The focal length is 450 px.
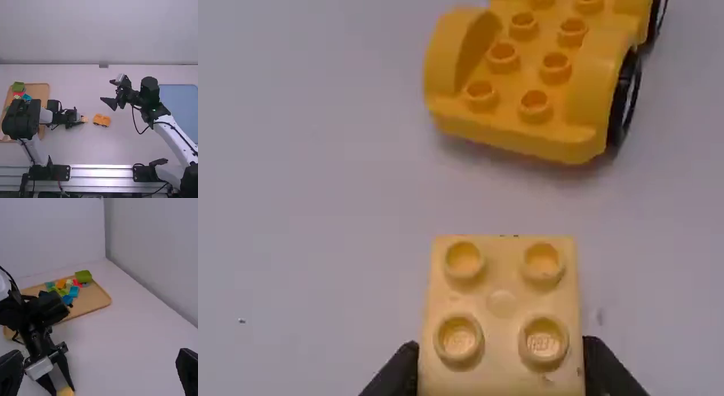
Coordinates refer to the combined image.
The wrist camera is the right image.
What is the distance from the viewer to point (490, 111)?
0.126 meters

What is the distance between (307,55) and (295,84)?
1.7 centimetres

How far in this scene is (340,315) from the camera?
121mm

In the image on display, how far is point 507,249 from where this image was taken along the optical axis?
0.094 metres

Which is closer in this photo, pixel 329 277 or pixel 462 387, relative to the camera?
pixel 462 387

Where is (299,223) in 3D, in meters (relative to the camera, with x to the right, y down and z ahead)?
(-0.050, 0.008, 0.142)

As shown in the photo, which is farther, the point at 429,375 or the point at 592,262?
the point at 592,262

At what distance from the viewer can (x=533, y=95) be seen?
12.2 centimetres

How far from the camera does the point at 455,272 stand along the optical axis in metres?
0.091

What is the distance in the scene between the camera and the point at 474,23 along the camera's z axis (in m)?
0.130

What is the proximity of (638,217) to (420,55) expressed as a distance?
105 mm

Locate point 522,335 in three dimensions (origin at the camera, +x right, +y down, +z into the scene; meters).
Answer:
(0.011, 0.025, 0.081)

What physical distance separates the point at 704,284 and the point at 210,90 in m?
0.194

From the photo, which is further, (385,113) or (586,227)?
(385,113)

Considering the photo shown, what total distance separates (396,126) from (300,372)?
82 mm

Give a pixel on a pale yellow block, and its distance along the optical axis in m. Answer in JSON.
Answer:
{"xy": [500, 300], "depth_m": 0.088}

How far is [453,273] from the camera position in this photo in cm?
9.0

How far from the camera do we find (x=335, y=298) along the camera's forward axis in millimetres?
125
